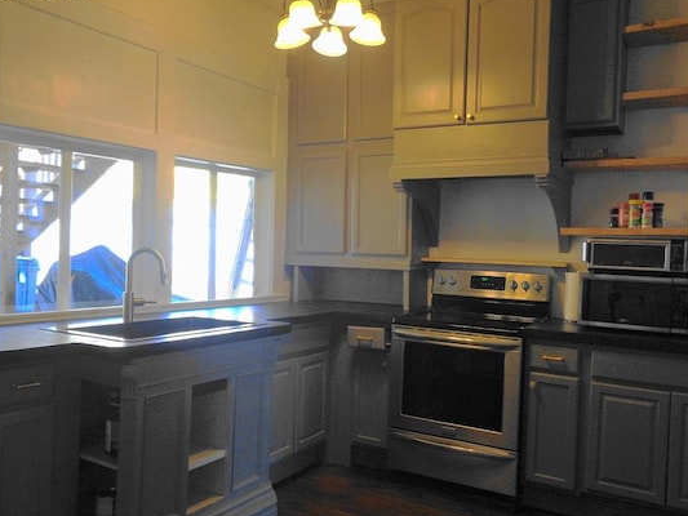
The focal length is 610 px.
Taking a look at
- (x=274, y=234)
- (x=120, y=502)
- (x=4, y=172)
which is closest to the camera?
(x=120, y=502)

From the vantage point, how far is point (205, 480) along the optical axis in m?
2.56

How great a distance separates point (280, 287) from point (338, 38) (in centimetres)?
201

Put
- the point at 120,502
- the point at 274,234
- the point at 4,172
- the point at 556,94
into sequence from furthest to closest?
the point at 274,234 → the point at 556,94 → the point at 4,172 → the point at 120,502

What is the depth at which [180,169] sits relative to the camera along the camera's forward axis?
11.3 ft

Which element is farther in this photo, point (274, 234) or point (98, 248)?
point (274, 234)

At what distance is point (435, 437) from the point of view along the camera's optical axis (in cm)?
308

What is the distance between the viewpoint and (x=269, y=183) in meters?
3.91

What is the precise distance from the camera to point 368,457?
133 inches

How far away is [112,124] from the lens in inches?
114

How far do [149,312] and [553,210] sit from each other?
87.1 inches

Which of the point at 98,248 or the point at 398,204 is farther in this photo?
the point at 398,204

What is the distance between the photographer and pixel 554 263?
3298 millimetres

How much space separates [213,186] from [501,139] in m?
1.68

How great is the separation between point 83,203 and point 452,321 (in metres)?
1.93

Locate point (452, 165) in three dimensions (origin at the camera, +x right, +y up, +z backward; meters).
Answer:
(0.57, 0.49, -3.22)

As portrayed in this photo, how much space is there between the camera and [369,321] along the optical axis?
332 centimetres

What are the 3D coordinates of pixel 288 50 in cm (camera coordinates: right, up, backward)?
(-36, 135, -397)

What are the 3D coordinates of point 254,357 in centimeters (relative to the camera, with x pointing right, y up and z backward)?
(-38, -43, -261)

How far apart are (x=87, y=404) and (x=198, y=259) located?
123cm

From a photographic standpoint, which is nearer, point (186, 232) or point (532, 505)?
point (532, 505)

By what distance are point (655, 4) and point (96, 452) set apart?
3.36 meters

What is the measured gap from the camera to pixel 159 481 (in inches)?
86.3
